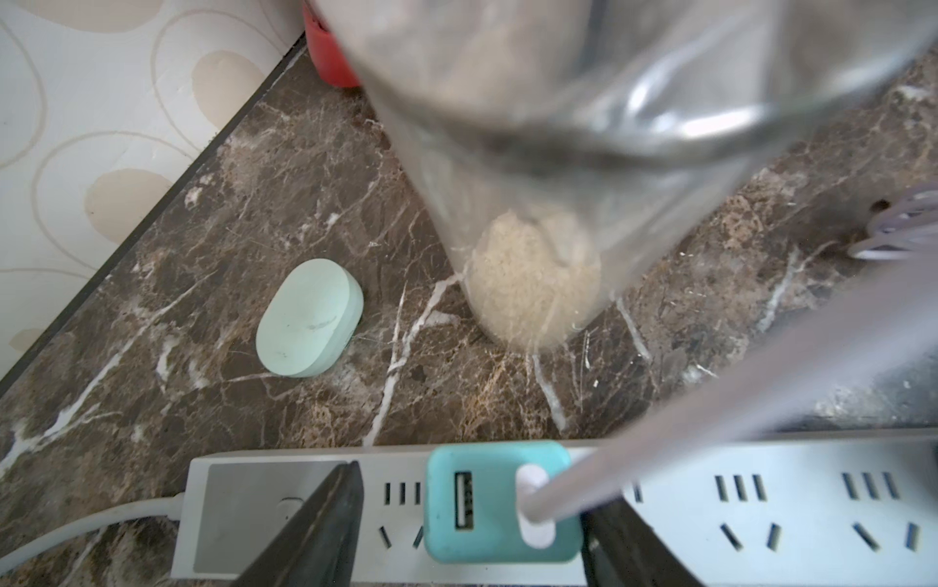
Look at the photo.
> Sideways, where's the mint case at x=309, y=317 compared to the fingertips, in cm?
In the left-right direction, the mint case is displaced from the claw by 7.8 cm to the left.
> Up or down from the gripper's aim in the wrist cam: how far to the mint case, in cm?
Seen from the wrist camera, the mint case sits off the gripper axis vertically, at 0.3 cm up.
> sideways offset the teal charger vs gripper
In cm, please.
In the left-right direction, the teal charger is displaced from the claw by 0.9 cm to the right.
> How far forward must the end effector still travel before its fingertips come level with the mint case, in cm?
Along where the gripper points, the separation between its tips and the mint case is 8.0 cm.
